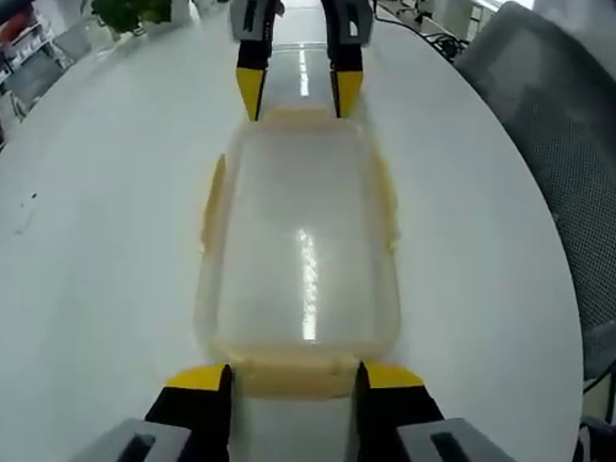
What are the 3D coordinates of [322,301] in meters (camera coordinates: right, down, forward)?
(0.008, 0.038, 0.139)

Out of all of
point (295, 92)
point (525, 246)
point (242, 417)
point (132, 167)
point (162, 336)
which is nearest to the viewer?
point (242, 417)

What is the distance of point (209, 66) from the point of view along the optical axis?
0.29 metres

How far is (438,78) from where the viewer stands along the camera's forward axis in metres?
0.26

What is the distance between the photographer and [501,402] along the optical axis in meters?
0.10

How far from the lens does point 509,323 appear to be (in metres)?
0.12

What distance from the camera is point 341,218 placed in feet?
0.54

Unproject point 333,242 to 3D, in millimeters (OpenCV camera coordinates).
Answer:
(15, 7, 155)

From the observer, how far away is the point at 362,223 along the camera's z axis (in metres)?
0.16

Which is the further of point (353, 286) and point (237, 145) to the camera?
point (237, 145)

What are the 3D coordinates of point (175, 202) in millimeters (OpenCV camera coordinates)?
(-99, -22, 176)

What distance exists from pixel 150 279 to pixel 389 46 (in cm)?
42.1

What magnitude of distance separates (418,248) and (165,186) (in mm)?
191

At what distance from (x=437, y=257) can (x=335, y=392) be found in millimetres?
101

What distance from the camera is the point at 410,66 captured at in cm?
27.4

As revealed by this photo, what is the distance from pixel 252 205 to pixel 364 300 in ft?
0.30

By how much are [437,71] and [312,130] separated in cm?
22.9

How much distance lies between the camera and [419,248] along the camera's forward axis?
6.03 inches

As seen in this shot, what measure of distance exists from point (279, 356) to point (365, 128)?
185mm

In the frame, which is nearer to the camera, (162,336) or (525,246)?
(162,336)

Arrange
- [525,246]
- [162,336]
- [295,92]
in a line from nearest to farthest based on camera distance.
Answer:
[162,336]
[525,246]
[295,92]

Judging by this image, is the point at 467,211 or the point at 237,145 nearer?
the point at 467,211

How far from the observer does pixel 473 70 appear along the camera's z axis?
27.0cm
